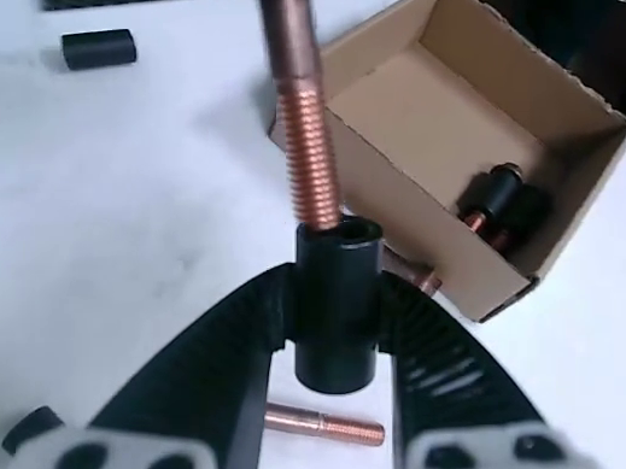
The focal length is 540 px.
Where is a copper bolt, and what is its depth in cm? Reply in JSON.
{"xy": [288, 28], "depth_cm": 10.7}
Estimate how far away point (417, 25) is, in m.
0.367
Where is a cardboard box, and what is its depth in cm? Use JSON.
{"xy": [442, 94], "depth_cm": 36.7}
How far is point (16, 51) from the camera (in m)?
0.278
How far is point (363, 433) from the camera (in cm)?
22.5
